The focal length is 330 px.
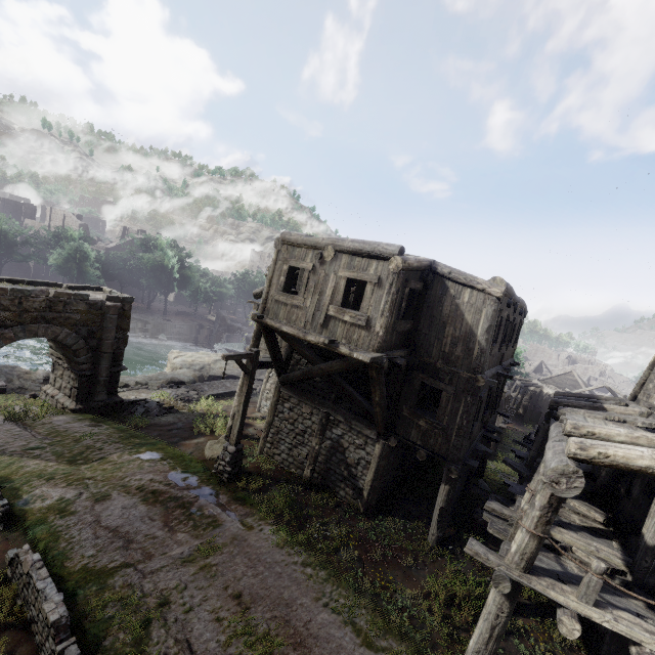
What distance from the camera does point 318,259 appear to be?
33.6 ft

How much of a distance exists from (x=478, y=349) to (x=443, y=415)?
2273mm

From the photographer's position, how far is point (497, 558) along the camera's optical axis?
6422mm

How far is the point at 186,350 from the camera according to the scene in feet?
150

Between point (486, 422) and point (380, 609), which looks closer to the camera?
point (380, 609)

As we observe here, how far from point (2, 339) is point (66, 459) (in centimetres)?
560

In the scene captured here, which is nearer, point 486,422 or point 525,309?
point 486,422

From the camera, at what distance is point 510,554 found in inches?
249

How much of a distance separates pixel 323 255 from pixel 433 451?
23.2 ft

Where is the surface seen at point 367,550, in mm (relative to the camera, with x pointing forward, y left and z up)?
(9484, -1171, -6446)

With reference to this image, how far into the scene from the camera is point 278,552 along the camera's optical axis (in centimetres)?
854

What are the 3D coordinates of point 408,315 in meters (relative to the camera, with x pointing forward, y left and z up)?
(10.23, -2.54, 0.37)

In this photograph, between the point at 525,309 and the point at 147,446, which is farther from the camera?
the point at 525,309

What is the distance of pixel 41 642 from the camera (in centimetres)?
558

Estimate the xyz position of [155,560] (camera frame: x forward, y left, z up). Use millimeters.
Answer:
(7602, 4003, -5404)

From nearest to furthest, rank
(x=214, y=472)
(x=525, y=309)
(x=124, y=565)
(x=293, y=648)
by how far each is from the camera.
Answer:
(x=293, y=648)
(x=124, y=565)
(x=214, y=472)
(x=525, y=309)

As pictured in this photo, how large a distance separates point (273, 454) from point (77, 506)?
6541 millimetres

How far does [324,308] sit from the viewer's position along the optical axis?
391 inches

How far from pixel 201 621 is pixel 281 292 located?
838cm

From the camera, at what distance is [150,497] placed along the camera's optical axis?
31.8 feet

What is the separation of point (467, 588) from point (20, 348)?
124 feet

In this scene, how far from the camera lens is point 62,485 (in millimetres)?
9555

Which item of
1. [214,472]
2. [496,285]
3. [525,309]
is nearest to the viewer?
[496,285]
